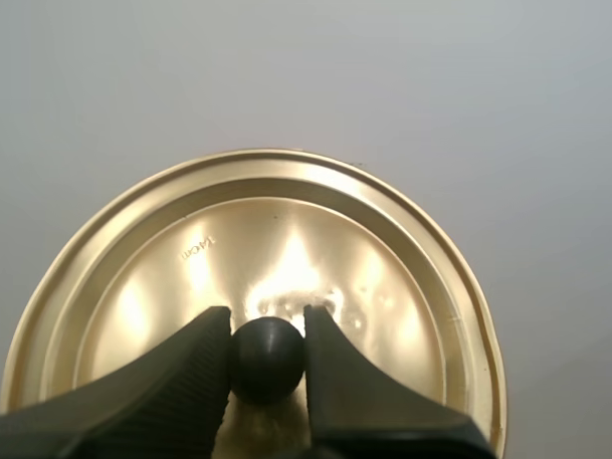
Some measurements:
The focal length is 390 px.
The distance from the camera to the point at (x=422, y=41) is 33 cm.
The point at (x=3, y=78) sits 32 cm from the camera.
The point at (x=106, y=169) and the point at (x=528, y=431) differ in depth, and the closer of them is the point at (x=106, y=169).
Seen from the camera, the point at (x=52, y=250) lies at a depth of 34 cm.
